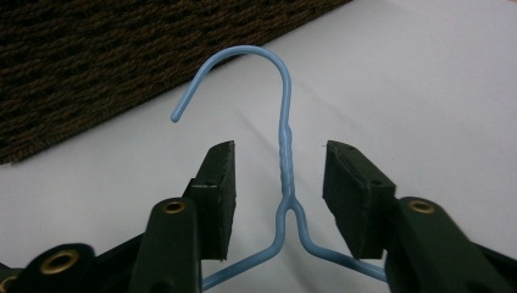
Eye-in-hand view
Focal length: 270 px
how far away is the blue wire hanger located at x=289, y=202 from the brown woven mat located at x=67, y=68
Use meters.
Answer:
0.167 metres.
